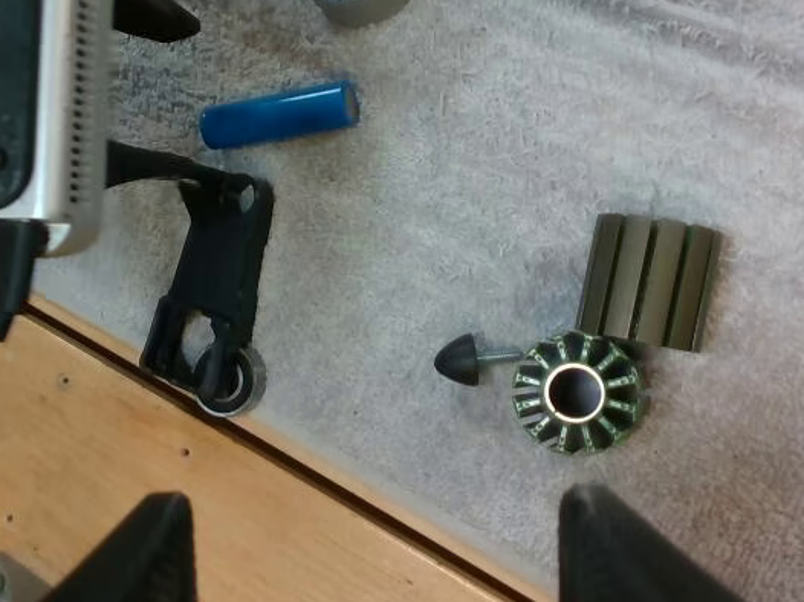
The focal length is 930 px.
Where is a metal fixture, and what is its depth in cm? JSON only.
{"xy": [578, 398], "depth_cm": 30.0}
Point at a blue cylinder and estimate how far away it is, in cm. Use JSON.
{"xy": [323, 107], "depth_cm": 36.5}
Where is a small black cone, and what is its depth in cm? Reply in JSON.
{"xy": [456, 359], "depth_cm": 33.9}
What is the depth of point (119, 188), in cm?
41.7
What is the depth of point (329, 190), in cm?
37.8
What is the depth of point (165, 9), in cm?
32.8
